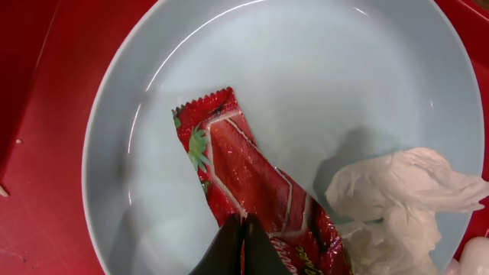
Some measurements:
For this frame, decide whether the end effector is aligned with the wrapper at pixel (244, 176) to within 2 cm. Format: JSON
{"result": true}
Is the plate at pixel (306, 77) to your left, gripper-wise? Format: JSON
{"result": false}
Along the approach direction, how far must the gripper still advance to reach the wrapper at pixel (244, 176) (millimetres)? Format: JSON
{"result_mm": 21}
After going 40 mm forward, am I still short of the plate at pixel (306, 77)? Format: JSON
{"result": true}
